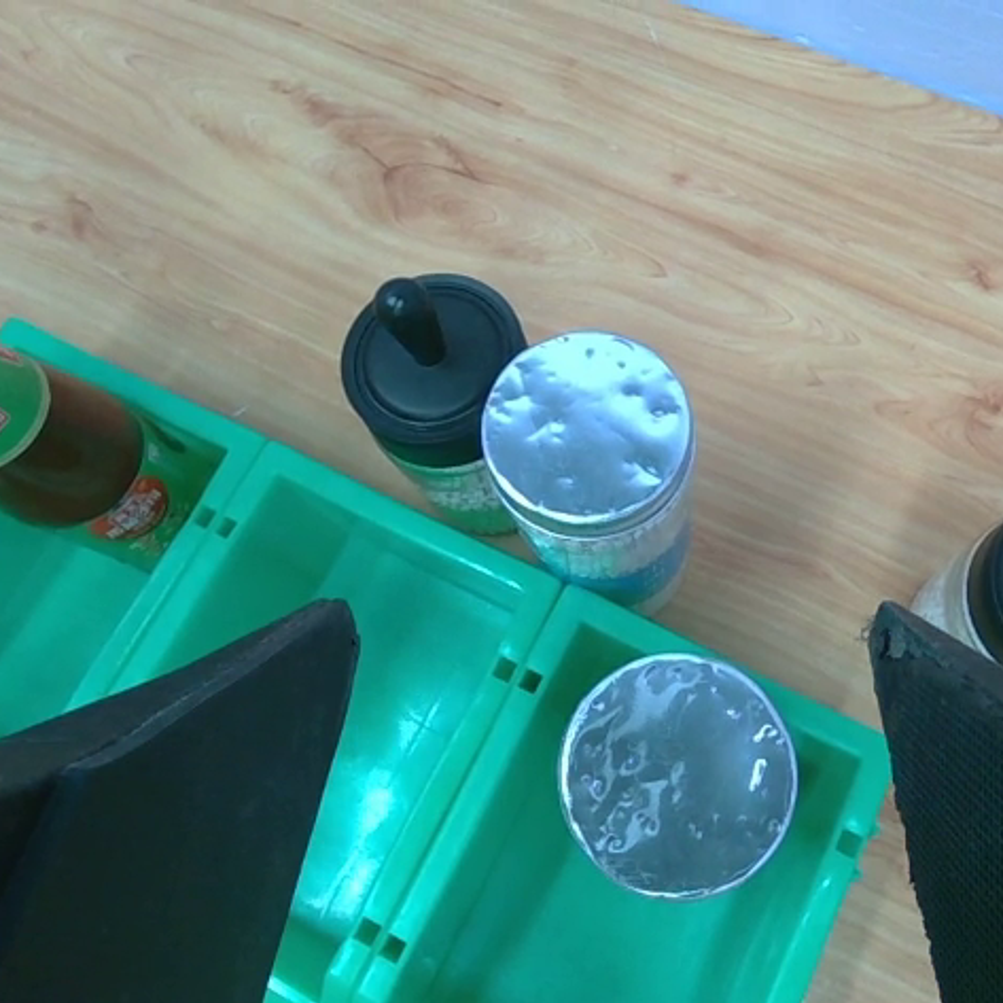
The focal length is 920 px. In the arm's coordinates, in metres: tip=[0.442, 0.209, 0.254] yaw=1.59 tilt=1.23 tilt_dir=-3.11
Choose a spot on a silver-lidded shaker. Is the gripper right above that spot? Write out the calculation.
Silver-lidded shaker: at (675, 775)
Spot straight below the gripper: (625, 697)
Offset right in the image ≈ 0.013 m
Offset up in the image ≈ -0.018 m
Image right, in the arm's axes = (cos(yaw), sin(yaw)) = (cos(1.59), sin(1.59)) = (-0.019, 1.000)
Image up, in the arm's axes = (-sin(yaw), cos(yaw)) = (-1.000, -0.019)
Move = offset right × image right + offset up × image up = 0.013 × (-0.019, 1.000) + (-0.018) × (-1.000, -0.019) = (0.018, 0.013) m
Target = tip + move = (0.442, 0.209) + (0.018, 0.013) = (0.460, 0.222) m
Distance to move = √(0.018² + 0.013²) = 0.022 m
Lined up (within 0.02 m)? 0.022 ≥ 0.02, so no
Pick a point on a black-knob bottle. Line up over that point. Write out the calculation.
Black-knob bottle: at (431, 372)
Spot straight below the gripper: (625, 697)
Offset right in the image ≈ -0.066 m
Offset up in the image ≈ 0.109 m
Image right, in the arm's axes = (cos(yaw), sin(yaw)) = (cos(1.59), sin(1.59)) = (-0.019, 1.000)
Image up, in the arm's axes = (-sin(yaw), cos(yaw)) = (-1.000, -0.019)
Move = offset right × image right + offset up × image up = -0.066 × (-0.019, 1.000) + 0.109 × (-1.000, -0.019) = (-0.108, -0.068) m
Target = tip + move = (0.442, 0.209) + (-0.108, -0.068) = (0.334, 0.141) m
Distance to move = √((-0.108)² + (-0.068)²) = 0.128 m
Lined up before the move (within 0.02 m)? 0.128 ≥ 0.02, so no
